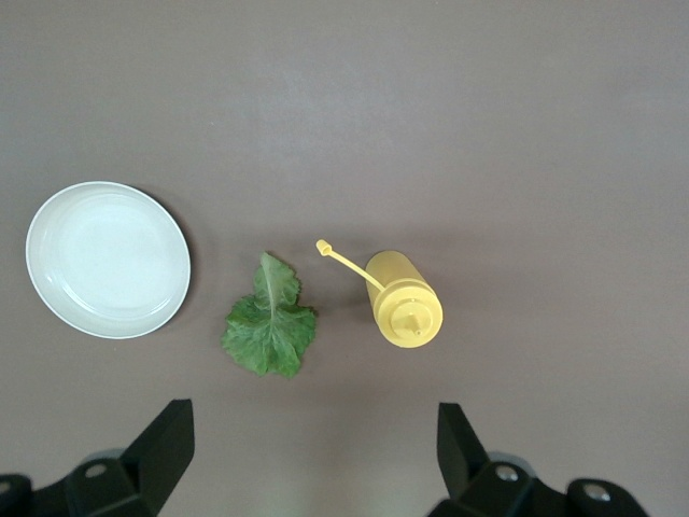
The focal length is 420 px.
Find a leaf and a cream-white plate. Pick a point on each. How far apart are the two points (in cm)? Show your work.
Leaf: pixel (269, 334), depth ~ 54.1 cm
Cream-white plate: pixel (109, 263), depth ~ 53.0 cm
Offset across the image ~ 22.4 cm
Depth offset = 54.1 - 53.0 = 1.1 cm
Distance = sqrt(offset across the image**2 + depth offset**2) = sqrt(22.4**2 + 1.1**2) = 22.4 cm
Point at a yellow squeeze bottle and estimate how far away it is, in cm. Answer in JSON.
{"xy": [407, 309], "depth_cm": 37.8}
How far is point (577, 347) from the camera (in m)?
0.577
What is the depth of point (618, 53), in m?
0.493
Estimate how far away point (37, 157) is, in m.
0.502
